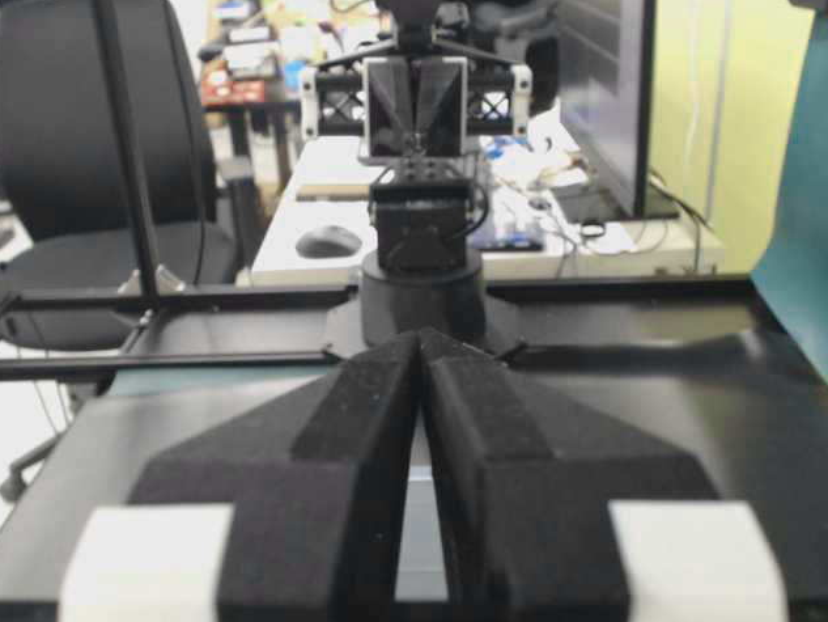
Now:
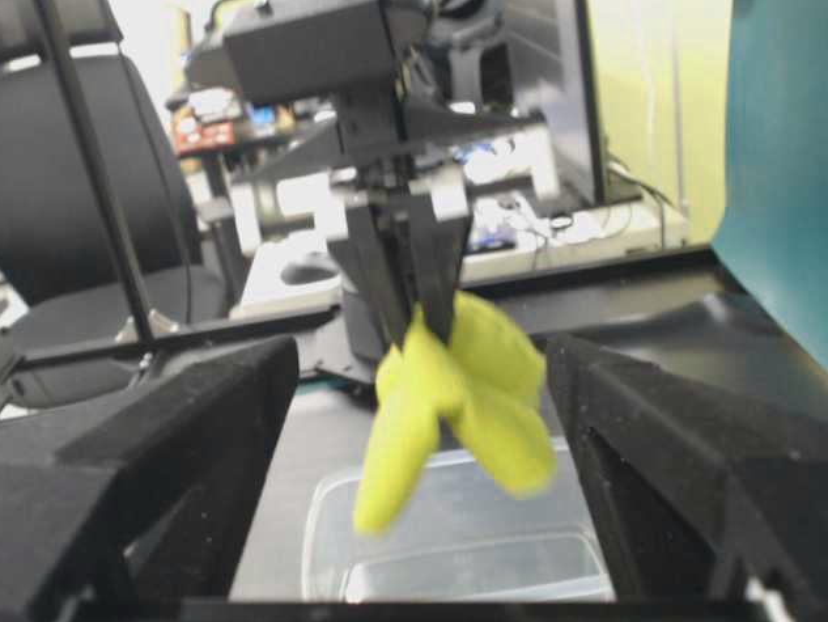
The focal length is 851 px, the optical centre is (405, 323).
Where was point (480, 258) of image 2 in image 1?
[506, 256]
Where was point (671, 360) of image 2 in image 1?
[700, 394]
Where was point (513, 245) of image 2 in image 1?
[540, 247]
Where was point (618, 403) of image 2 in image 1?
on the gripper
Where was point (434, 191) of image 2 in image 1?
moved
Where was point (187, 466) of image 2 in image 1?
on the gripper
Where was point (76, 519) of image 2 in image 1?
on the gripper
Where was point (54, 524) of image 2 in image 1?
on the gripper
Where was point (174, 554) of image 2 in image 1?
on the gripper
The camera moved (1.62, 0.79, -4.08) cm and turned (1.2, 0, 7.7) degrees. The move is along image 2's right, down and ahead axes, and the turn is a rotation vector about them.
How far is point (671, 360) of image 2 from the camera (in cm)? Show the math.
Match in image 1: (700, 394)
Lens distortion: small
Corrected for the turn = (700, 394) rotated by (-1.2, 0, -7.7) degrees = (708, 372)
Disparity in x = 708 - 671 = 37 px
Pixels from centre = 708 - 405 = 303 px
Depth = (focal length * move right - pixels from centre * move ahead) / disparity = (851 * 1.62 - 303 * (-4.08)) / 37 = (1378.62 - (-1236.24)) / 37 = 2614.86 / 37 = 70.7 cm
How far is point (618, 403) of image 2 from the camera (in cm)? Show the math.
Match in image 1: it moves with the camera, so can't triangulate
Estimated depth: about 11.5 cm
